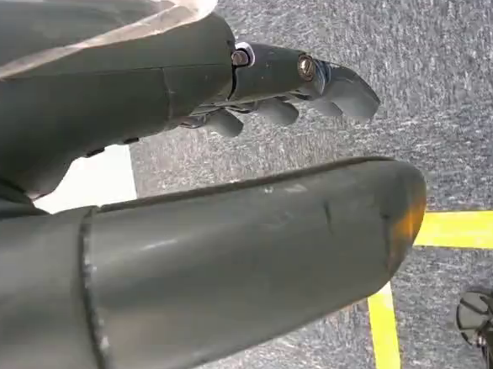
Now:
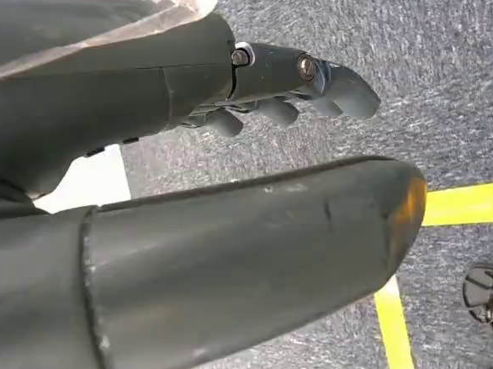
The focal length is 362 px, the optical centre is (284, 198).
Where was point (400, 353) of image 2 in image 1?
[390, 366]
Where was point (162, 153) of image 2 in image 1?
[169, 147]
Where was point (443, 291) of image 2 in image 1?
[437, 310]
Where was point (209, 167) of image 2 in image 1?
[215, 166]
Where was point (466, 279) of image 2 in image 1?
[461, 302]
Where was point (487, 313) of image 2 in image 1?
[478, 339]
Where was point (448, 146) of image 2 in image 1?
[454, 170]
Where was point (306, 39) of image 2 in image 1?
[321, 49]
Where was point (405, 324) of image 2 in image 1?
[397, 338]
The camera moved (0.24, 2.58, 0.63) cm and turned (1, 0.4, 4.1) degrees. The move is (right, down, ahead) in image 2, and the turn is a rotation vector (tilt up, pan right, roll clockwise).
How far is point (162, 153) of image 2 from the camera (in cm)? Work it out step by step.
Match in image 1: (169, 147)
Lens distortion: small
Corrected for the turn = (169, 147) rotated by (-1, -0.4, -4.1) degrees = (163, 162)
Shift in y = 162 - 153 = 9 px, too small to triangulate
Estimated depth ≈ 106.1 cm
